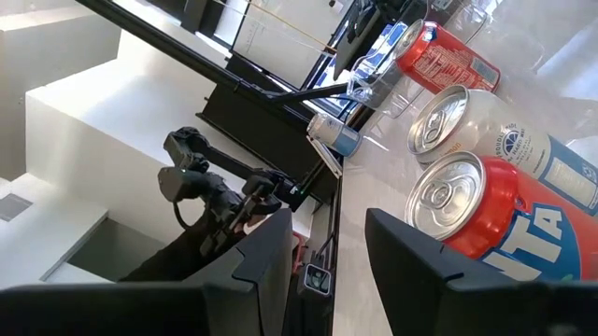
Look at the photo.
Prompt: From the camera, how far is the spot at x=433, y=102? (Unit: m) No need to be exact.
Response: approximately 0.22 metres

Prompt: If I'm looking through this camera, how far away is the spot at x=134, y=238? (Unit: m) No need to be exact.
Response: approximately 3.52 metres

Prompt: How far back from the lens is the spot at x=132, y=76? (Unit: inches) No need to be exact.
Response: approximately 128 inches

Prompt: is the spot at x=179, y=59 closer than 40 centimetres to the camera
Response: no

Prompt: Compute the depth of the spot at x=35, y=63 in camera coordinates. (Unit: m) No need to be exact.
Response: approximately 2.57 metres

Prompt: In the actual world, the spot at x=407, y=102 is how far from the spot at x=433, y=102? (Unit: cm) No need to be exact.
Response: approximately 39 centimetres

